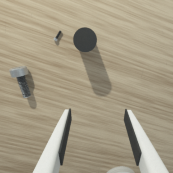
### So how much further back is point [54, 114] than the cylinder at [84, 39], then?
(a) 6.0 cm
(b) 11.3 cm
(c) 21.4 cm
(b)

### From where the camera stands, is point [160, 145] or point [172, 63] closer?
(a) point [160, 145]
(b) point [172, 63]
(b)

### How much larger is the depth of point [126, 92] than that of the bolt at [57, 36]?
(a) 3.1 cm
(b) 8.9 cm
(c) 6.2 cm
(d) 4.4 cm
(d)

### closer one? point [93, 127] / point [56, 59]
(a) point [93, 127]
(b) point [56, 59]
(b)

